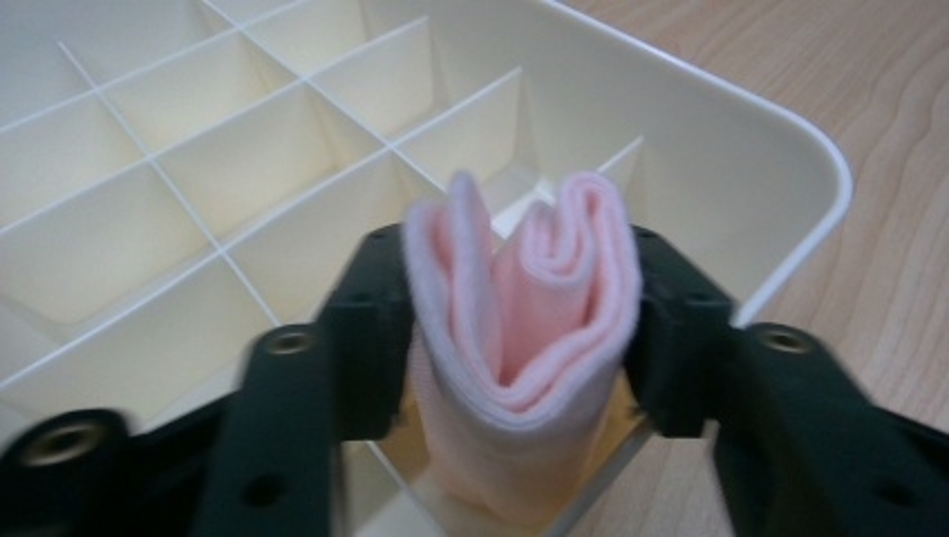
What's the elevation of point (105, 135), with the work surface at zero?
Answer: about 3.5 cm
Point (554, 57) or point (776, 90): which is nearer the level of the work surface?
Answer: point (776, 90)
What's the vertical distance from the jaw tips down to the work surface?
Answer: about 6.8 cm
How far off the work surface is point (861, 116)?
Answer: about 0.0 cm
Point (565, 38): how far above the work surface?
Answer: about 7.0 cm
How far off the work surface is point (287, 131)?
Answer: about 3.6 cm
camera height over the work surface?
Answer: about 16.0 cm
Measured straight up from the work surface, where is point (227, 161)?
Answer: about 3.6 cm
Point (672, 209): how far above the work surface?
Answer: about 3.2 cm
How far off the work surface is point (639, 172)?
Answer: about 3.8 cm
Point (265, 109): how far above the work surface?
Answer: about 4.8 cm
